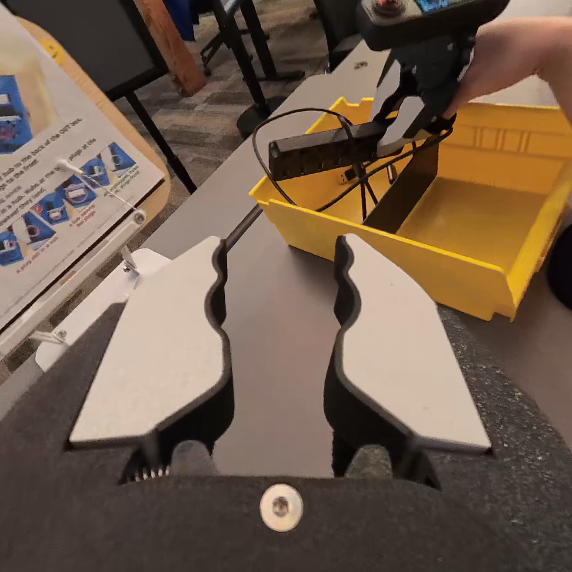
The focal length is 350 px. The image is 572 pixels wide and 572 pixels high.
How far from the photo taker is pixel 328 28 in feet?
3.688

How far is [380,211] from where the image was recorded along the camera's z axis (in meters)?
0.376

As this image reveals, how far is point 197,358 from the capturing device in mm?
78

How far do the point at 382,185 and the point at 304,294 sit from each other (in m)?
0.200

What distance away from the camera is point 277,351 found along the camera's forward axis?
40.2cm

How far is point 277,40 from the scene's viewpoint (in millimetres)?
2970

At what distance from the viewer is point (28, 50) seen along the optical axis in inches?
12.86

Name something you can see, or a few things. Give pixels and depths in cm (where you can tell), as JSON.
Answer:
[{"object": "hub", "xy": [324, 152], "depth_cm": 39.8}, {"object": "black divider", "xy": [406, 188], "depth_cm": 40.5}, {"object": "loose plug", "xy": [348, 177]}]

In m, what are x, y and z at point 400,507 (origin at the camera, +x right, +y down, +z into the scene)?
(0.016, 0.031, 0.052)

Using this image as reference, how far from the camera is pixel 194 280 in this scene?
0.331 feet

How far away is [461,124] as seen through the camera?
0.402 metres

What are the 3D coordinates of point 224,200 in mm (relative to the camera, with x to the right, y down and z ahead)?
(-109, -153, 604)

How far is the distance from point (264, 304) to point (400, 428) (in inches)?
15.06

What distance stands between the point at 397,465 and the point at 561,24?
38.8 centimetres

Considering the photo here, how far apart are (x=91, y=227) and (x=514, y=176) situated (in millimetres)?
486
